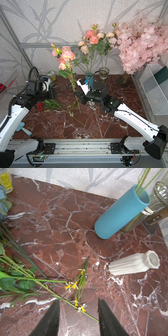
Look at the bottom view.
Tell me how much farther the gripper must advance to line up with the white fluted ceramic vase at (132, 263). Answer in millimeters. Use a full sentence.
Only counting the approach direction, the white fluted ceramic vase at (132, 263) is forward of the fingertip plane by 197 mm.

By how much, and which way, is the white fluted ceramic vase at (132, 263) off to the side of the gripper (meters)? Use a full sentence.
Measured left/right from the fingertips, the white fluted ceramic vase at (132, 263) sits 0.177 m to the right.

